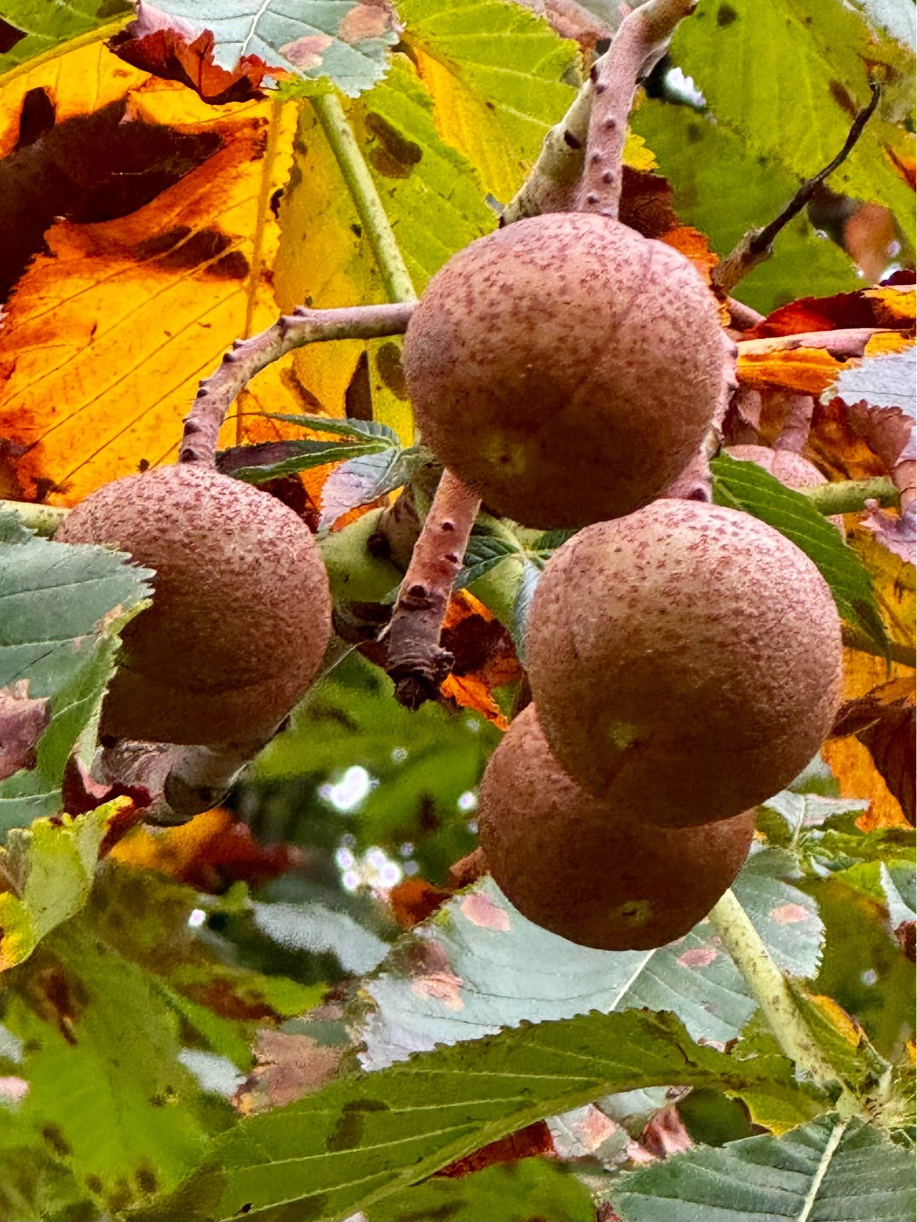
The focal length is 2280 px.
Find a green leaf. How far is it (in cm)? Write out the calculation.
Location: (562, 976)
Opposite edges: (361, 995), (819, 943)
Apparent size = √((819 - 361)² + (995 - 943)²) = 461 px
True size ≈ 8.5 cm
Depth = focal length × true size / apparent size = 2280 × 8.5 / 461 = 42.0 cm
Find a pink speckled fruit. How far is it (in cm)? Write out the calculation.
Location: (685, 658)
Opposite edges: (589, 526), (775, 790)
Apparent size = √((775 - 589)² + (790 - 526)²) = 323 px
True size ≈ 4.5 cm
Depth = focal length × true size / apparent size = 2280 × 4.5 / 323 = 31.8 cm
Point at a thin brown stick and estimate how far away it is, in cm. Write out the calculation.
Location: (429, 595)
Opposite edges: (405, 702), (456, 475)
Apparent size = √((456 - 405)² + (702 - 475)²) = 233 px
True size ≈ 3.6 cm
Depth = focal length × true size / apparent size = 2280 × 3.6 / 233 = 35.2 cm
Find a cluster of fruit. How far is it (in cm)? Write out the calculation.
Location: (608, 616)
Opposite edges: (162, 469), (809, 756)
Apparent size = √((809 - 162)² + (756 - 469)²) = 708 px
True size ≈ 9.9 cm
Depth = focal length × true size / apparent size = 2280 × 9.9 / 708 = 31.9 cm
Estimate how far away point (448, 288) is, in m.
0.316
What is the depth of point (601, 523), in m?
0.325
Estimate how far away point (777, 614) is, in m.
0.315
